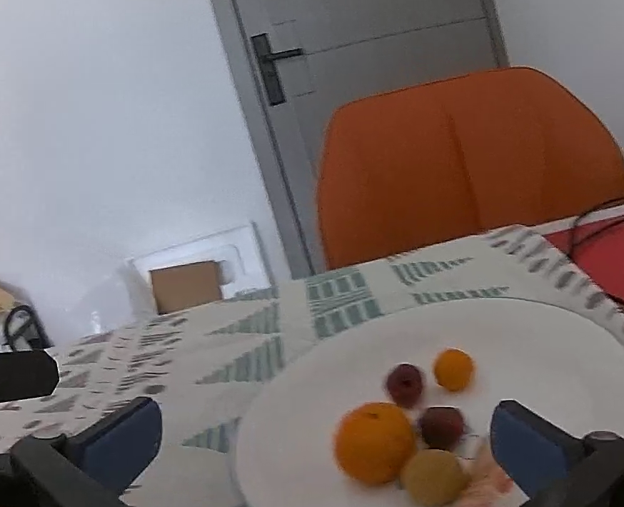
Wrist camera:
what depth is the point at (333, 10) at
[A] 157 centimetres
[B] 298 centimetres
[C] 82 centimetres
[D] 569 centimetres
[A] 157 centimetres
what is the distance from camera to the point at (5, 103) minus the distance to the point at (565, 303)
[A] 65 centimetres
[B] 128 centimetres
[B] 128 centimetres
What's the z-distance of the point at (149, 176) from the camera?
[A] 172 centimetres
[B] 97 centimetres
[A] 172 centimetres
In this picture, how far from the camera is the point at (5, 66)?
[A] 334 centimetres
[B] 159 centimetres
[B] 159 centimetres
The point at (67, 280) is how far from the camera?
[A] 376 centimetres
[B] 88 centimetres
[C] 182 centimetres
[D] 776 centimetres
[C] 182 centimetres
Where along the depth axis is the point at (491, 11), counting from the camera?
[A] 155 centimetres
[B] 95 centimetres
[A] 155 centimetres
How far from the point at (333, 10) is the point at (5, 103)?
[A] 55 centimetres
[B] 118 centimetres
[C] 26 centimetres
[B] 118 centimetres
